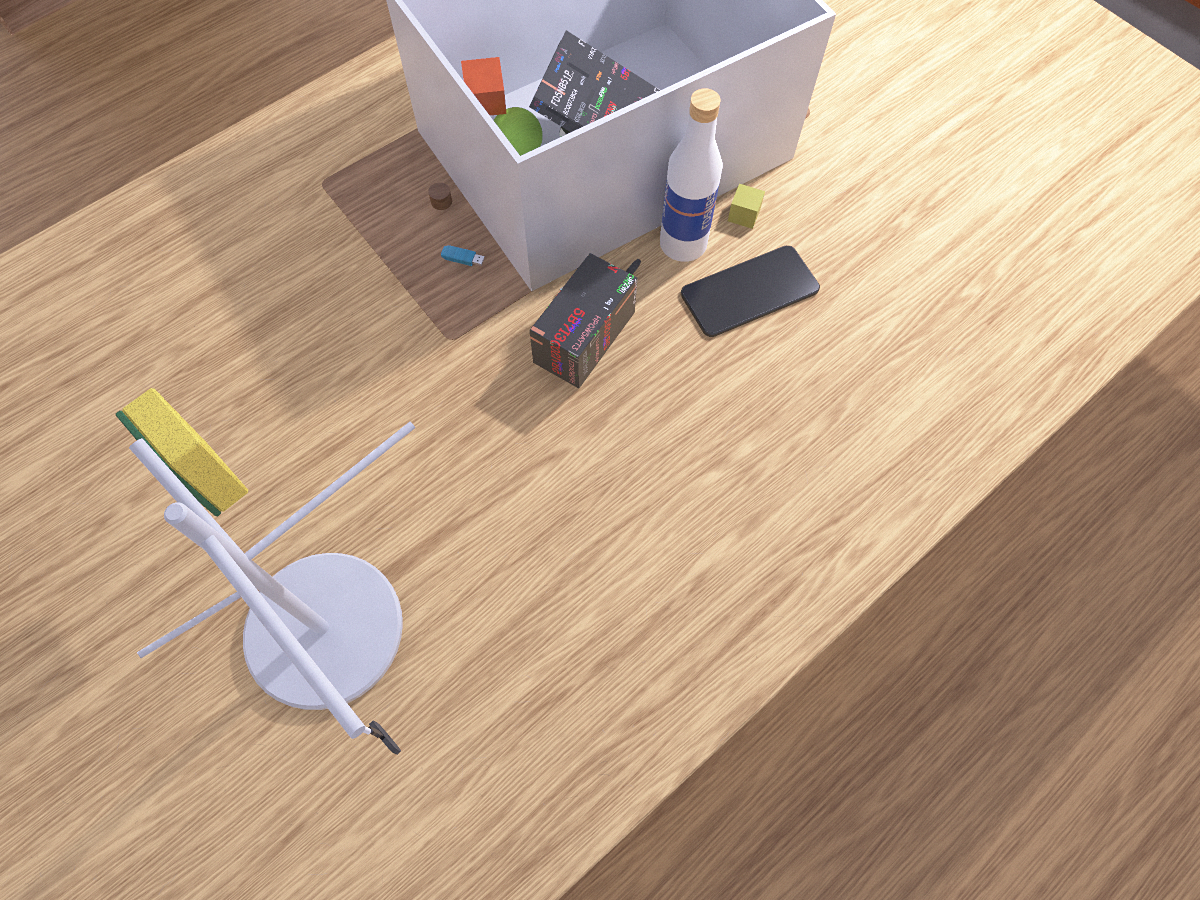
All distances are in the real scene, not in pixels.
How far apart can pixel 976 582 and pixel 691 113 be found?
110.8cm

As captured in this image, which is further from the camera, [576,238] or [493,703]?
[576,238]

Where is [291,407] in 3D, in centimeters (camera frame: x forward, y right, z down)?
(99.3, -35.2, -4.9)

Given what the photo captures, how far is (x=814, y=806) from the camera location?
4.756 feet

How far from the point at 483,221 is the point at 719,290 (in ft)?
1.015

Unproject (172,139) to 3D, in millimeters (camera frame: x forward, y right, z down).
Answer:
(2024, -995, -723)

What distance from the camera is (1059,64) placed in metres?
1.225

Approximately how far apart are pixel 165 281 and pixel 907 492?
911 millimetres

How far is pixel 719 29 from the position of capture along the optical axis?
113.8 centimetres

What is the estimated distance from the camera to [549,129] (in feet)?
3.809

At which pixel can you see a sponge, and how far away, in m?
(182, 451), 0.710 m

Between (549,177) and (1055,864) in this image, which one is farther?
(1055,864)

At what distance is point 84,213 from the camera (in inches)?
43.40

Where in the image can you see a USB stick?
(461, 256)

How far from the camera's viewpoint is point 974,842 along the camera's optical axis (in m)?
1.430

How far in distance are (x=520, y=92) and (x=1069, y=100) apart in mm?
755

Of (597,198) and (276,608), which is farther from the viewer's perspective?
(597,198)

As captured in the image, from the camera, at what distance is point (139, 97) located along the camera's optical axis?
207.6 cm

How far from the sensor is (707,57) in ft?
3.921
